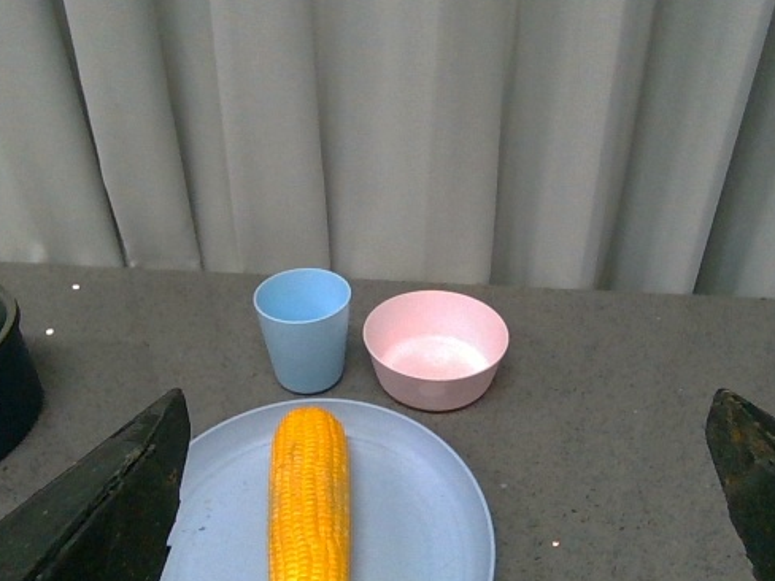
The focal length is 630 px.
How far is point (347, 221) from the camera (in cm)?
66.4
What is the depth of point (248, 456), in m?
0.46
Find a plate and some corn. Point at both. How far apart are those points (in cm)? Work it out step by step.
Plate: at (423, 540), depth ~ 40.0 cm
Corn: at (310, 481), depth ~ 38.7 cm
Gap across the image ~ 8.2 cm
Depth gap = 40.0 - 38.7 = 1.3 cm
Total distance = sqrt(gap across the image**2 + depth gap**2) = sqrt(8.2**2 + 1.3**2) = 8.3 cm
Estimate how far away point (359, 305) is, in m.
0.65
